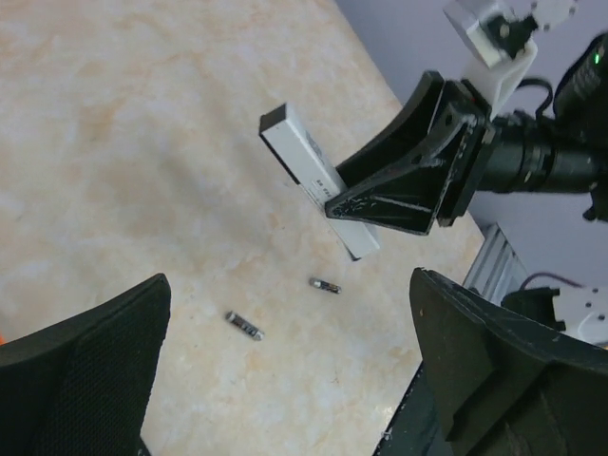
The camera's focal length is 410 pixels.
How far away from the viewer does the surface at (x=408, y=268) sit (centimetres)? 61.5
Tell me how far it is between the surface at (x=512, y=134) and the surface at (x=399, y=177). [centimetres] 8.6
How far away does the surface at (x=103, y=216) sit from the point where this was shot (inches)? 14.1
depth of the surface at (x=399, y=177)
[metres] 0.296
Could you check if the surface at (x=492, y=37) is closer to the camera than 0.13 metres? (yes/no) no
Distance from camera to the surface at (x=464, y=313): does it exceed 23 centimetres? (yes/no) no
